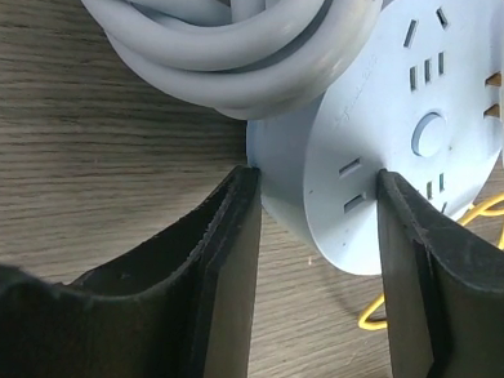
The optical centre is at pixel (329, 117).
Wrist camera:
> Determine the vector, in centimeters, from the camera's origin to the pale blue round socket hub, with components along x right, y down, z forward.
[2.5, 0.3, 15.0]
